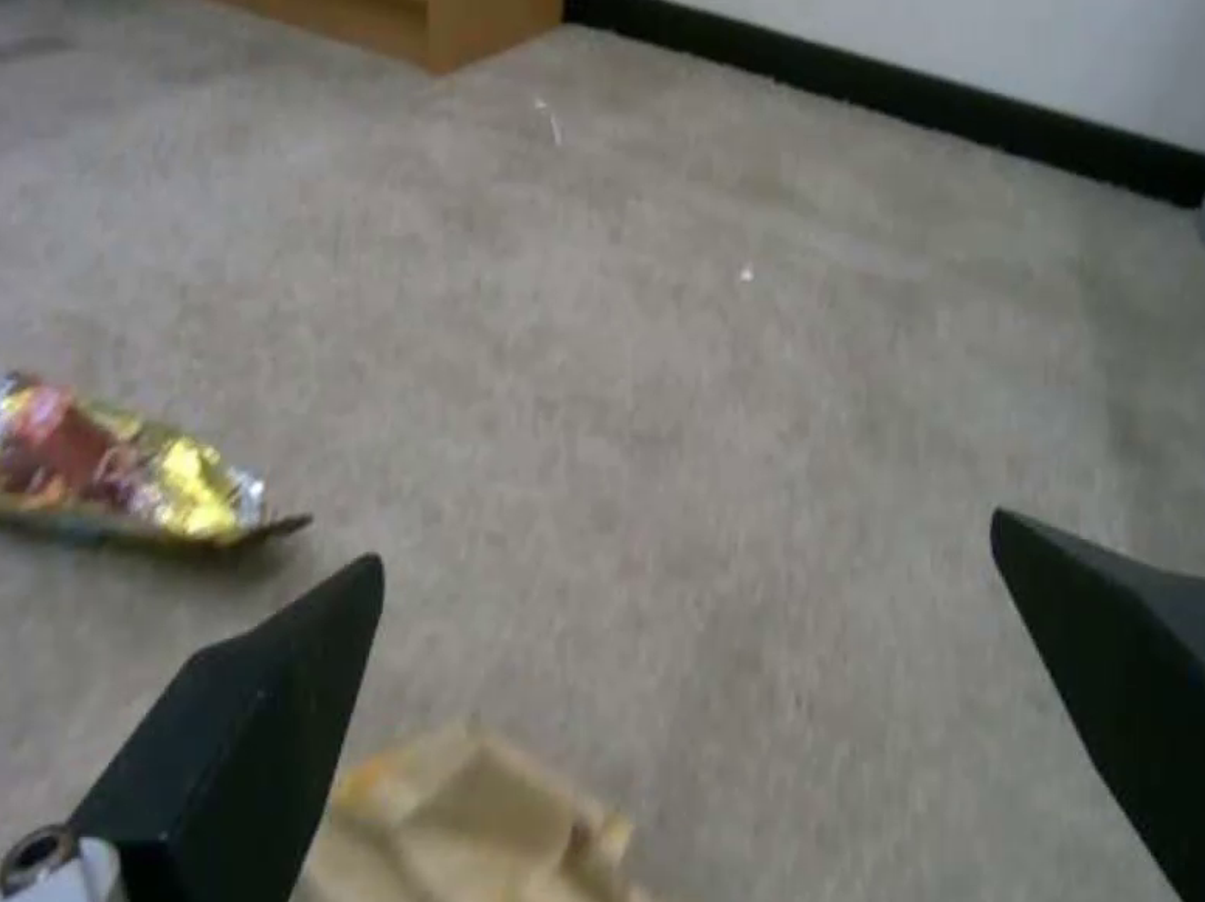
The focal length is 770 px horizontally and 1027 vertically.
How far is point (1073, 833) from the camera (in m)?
0.300
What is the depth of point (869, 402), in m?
0.501
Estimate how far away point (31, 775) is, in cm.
25.9
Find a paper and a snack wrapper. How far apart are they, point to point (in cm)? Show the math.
Paper: pixel (506, 864), depth ≈ 20.3 cm
Snack wrapper: pixel (73, 461), depth ≈ 34.2 cm
Difference across the image ≈ 23.3 cm
Depth difference = 34.2 - 20.3 = 13.9 cm
Straight-line distance = √(difference across the image² + depth difference²) = √(23.3² + 13.9²) = 27.1 cm
